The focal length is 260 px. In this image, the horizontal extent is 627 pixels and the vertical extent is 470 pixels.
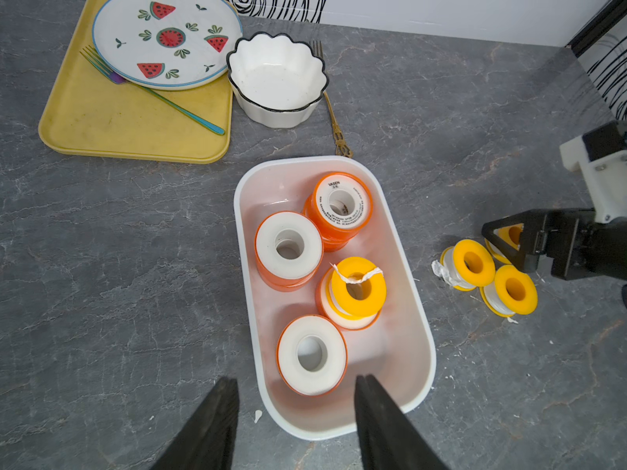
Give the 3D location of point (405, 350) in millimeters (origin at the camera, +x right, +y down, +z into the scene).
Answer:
(94, 113, 280)

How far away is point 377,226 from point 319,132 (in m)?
0.177

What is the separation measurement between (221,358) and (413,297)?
0.202 meters

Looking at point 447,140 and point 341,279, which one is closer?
point 341,279

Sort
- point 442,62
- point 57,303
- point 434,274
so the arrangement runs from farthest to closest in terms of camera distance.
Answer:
1. point 442,62
2. point 434,274
3. point 57,303

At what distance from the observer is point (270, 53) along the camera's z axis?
400 mm

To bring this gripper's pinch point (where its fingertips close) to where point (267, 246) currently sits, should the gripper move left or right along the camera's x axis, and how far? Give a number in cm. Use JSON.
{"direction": "left", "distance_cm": 4.0}

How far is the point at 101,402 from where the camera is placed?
229mm

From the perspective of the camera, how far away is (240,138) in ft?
1.195

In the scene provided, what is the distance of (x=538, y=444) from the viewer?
30.7 centimetres

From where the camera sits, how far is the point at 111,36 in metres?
0.360

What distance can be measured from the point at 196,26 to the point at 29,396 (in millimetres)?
485

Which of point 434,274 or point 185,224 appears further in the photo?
point 434,274

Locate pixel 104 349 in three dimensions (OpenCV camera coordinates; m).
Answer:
(-0.206, 0.106, 0.244)

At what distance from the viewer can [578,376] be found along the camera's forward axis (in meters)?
0.349

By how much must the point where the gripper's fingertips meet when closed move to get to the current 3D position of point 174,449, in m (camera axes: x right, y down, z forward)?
(-0.026, -0.004, -0.036)

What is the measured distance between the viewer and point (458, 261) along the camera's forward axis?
0.341 m

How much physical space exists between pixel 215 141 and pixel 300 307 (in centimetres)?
23.4

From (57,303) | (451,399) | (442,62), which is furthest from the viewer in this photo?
(442,62)

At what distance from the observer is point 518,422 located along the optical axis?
0.311m

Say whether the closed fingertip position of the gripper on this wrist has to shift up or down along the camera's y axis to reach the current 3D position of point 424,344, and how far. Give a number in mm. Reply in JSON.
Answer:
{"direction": "down", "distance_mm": 46}

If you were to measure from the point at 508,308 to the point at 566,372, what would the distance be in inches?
4.32

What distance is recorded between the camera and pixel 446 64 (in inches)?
20.64

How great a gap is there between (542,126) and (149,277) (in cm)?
68.3

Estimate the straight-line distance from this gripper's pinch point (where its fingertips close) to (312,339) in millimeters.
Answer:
185

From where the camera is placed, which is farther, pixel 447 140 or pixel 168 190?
pixel 447 140

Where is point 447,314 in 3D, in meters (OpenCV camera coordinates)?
(0.165, 0.093, 0.340)
